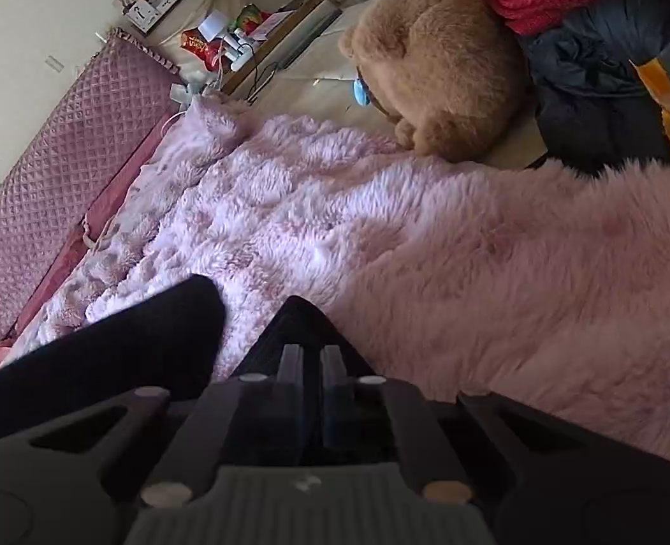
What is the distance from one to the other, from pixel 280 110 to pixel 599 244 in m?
0.877

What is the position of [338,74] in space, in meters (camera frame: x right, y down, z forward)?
(0.009, -0.374, 0.853)

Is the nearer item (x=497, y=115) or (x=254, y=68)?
(x=497, y=115)

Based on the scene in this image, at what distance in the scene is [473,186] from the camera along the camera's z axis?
0.251 m

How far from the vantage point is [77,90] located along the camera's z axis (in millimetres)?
1756

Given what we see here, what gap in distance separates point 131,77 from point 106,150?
0.333 meters

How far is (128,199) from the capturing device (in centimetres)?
123.6

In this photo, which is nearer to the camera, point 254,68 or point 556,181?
point 556,181

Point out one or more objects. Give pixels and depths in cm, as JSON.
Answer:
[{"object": "bear", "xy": [435, 69], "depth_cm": 35.6}, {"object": "blanket", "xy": [538, 273], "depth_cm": 20.4}]

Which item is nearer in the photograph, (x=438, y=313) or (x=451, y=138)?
(x=438, y=313)

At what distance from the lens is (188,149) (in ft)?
3.087

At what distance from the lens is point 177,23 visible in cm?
177.0

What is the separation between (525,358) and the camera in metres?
0.181

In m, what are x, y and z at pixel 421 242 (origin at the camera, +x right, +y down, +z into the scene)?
(0.048, -0.017, 0.264)

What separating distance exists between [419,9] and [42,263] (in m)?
2.108

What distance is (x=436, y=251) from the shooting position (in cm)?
25.2

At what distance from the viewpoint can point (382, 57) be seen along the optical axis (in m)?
0.363

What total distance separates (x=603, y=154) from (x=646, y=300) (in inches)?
4.83
